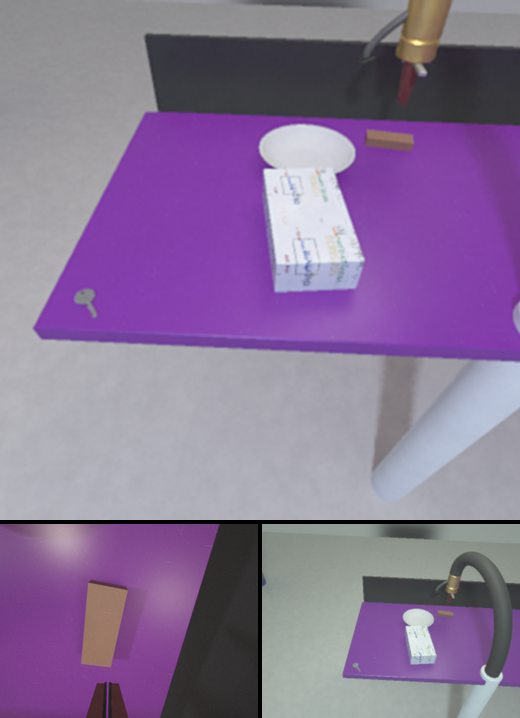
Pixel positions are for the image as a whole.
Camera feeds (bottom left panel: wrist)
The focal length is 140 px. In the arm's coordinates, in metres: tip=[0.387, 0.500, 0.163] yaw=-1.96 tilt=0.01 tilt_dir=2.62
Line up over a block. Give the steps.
Block: pixel (102, 622)
Spot straight below the gripper: (108, 636)
Error right in the picture ≈ -0.007 m
Error up in the picture ≈ 0.015 m
Picture right, in the arm's axes = (cos(yaw), sin(yaw)) = (cos(-1.96), sin(-1.96)) = (-0.379, -0.925)
Picture up, in the arm's axes = (-sin(yaw), cos(yaw)) = (0.925, -0.379)
Move = error right × picture right + error up × picture up = -0.007 × (-0.379, -0.925) + 0.015 × (0.925, -0.379) = (0.017, 0.001) m
Target = tip + move = (0.387, 0.500) + (0.017, 0.001) = (0.404, 0.501) m
Distance to move = √(0.017² + 0.001²) = 0.017 m
Lined up before moving (within 0.02 m)? 0.017 < 0.02, so yes
